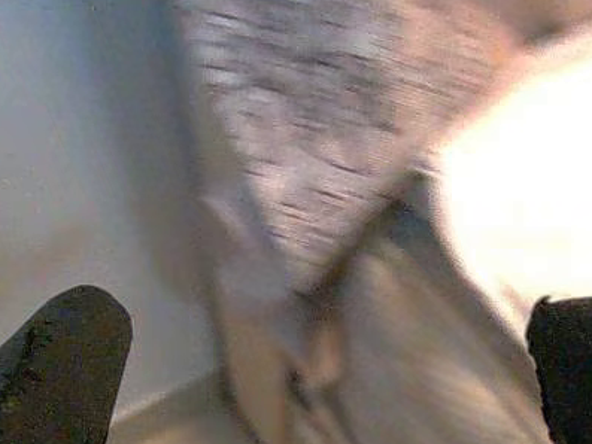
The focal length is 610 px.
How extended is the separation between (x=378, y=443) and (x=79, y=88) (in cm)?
35.5

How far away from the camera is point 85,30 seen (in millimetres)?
406

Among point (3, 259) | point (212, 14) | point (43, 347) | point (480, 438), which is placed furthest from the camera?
point (3, 259)

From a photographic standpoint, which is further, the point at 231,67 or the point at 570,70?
the point at 570,70

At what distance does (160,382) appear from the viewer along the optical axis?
75.6 cm

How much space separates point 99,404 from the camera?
82mm

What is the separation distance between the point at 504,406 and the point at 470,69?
7.12 inches

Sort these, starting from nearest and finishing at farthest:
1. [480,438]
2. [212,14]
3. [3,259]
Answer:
[212,14] < [480,438] < [3,259]

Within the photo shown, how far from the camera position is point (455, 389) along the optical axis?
36.0 centimetres

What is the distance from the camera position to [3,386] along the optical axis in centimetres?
6.8

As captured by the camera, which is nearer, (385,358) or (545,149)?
(545,149)

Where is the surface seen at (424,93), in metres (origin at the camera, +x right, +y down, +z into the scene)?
(0.061, -0.061, 0.296)

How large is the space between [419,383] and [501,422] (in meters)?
0.07

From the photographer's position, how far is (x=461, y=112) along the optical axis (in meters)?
0.32

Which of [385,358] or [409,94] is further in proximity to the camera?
[385,358]

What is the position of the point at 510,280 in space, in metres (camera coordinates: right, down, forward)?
(0.109, 0.030, 0.308)

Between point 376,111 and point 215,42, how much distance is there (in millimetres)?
81

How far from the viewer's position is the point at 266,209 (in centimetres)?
31.6

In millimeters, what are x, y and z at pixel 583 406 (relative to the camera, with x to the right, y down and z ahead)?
(40, 26, 83)

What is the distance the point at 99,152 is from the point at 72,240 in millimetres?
87

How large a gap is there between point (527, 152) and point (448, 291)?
0.09 m

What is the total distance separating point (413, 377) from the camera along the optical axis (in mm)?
396

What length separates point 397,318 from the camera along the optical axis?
0.39 meters
